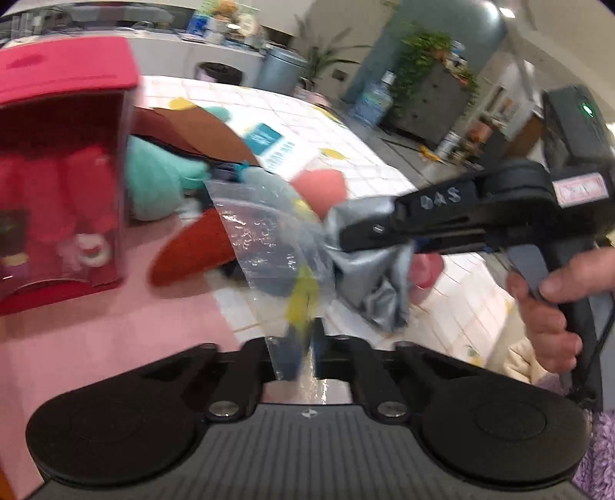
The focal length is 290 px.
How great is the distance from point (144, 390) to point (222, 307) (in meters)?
0.10

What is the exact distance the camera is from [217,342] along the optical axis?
14.3cm

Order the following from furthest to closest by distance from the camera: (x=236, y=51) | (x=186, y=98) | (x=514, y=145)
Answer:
(x=514, y=145) → (x=236, y=51) → (x=186, y=98)

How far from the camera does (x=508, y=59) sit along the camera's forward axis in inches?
107.18

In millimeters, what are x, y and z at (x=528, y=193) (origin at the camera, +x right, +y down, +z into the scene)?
(99, -28, 99)

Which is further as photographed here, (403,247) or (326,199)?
(326,199)

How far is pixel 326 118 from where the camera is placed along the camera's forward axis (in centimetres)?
49.8

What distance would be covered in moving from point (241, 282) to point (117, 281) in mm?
77

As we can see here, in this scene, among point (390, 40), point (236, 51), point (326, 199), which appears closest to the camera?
point (326, 199)

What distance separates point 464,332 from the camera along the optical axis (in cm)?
24.6

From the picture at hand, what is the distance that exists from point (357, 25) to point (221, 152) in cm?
234.5

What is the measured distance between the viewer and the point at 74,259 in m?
0.11

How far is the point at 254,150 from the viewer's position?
10.34 inches

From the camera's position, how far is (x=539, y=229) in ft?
0.38

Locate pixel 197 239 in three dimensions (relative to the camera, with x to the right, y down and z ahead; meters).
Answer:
(-0.062, -0.010, 0.153)

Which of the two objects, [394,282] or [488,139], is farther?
[488,139]

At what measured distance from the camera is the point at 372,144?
2038 mm

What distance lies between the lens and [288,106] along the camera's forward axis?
0.45 meters

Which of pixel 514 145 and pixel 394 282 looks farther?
pixel 514 145

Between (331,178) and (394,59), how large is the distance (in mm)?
2700

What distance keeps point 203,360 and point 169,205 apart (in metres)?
0.12

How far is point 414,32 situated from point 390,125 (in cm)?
102.2

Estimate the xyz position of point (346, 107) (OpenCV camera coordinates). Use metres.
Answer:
(0.359, -1.382, 2.401)
